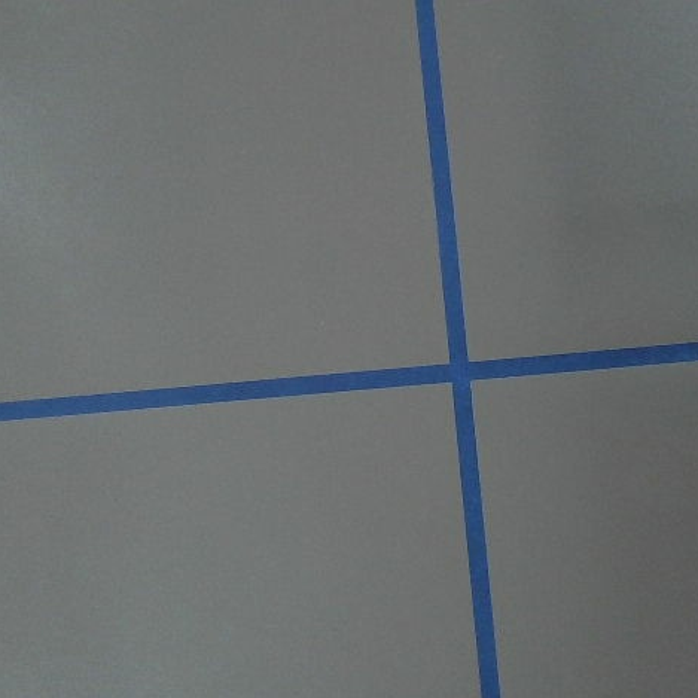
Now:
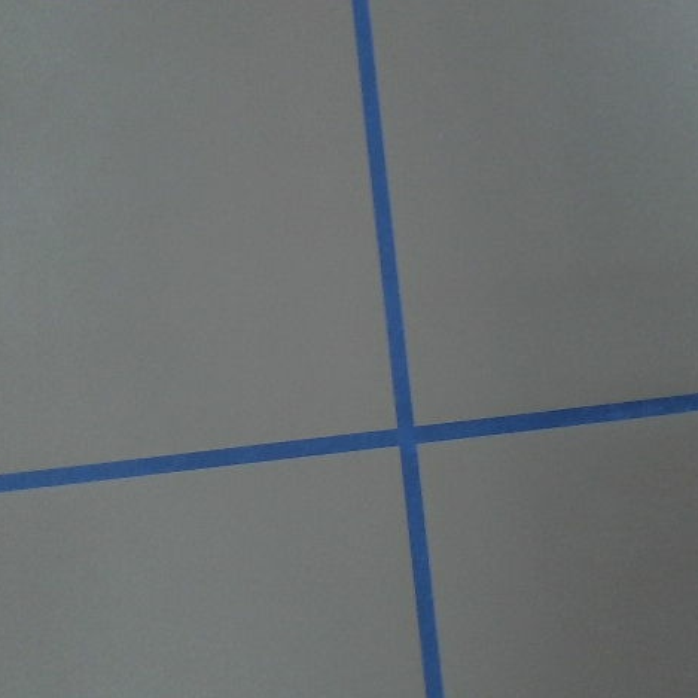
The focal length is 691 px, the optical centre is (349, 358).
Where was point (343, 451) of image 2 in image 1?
[391, 387]
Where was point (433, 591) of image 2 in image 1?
[483, 535]
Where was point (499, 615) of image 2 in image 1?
[552, 561]
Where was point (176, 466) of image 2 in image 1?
[213, 399]
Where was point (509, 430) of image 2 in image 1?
[568, 369]
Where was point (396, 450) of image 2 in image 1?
[448, 386]
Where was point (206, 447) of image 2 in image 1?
[245, 379]
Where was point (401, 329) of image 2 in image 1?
[456, 259]
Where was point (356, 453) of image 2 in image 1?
[405, 389]
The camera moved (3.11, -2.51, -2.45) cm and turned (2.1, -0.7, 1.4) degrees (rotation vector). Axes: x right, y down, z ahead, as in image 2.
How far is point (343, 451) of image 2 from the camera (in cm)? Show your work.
Same point in image 1: (391, 387)
Lens distortion: small
With the camera's turn undone = (391, 387) rotated by (-2.1, 0.7, -1.4) degrees = (401, 411)
Shift in x = 401 - 343 = 58 px
Pixels from centre = 401 - 349 = 52 px
Depth = (focal length · move right - pixels from centre · move ahead) / shift = (691 · 3.11 - 52 · (-2.45)) / 58 = (2149.01 - (-127.4)) / 58 = 2276.41 / 58 = 39.2 cm
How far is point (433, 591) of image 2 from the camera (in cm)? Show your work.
Same point in image 1: (483, 535)
Lens distortion: small
With the camera's turn undone = (483, 535) rotated by (-2.1, 0.7, -1.4) degrees = (498, 559)
Shift in x = 498 - 433 = 65 px
Pixels from centre = 498 - 349 = 149 px
Depth = (focal length · move right - pixels from centre · move ahead) / shift = (691 · 3.11 - 149 · (-2.45)) / 65 = (2149.01 - (-365.05)) / 65 = 2514.06 / 65 = 38.7 cm
